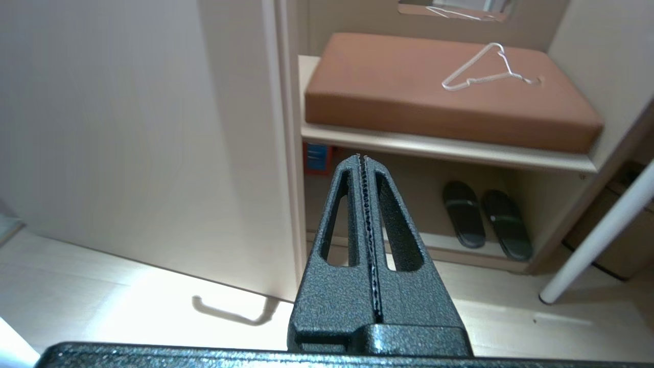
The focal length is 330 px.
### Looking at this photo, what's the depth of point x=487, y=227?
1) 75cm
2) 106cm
2) 106cm

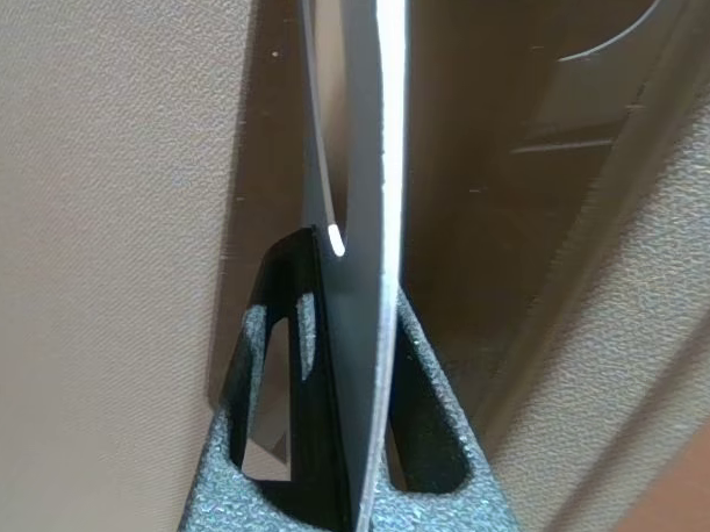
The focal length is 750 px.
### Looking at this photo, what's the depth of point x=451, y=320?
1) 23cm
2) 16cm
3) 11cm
2) 16cm

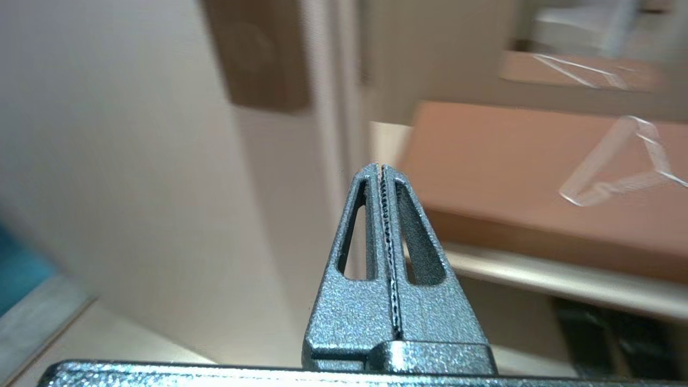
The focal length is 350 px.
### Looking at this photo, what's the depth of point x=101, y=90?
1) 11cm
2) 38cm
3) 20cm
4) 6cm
2) 38cm

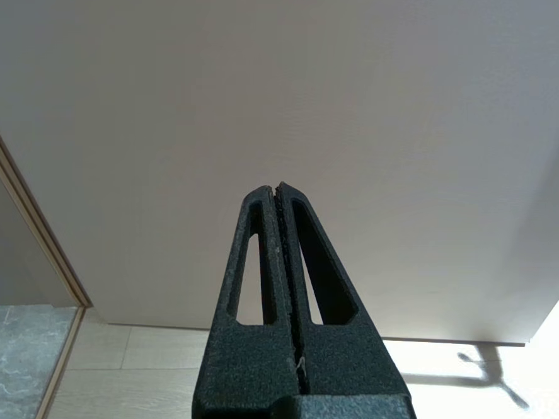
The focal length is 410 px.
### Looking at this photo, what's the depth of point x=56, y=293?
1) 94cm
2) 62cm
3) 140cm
1) 94cm

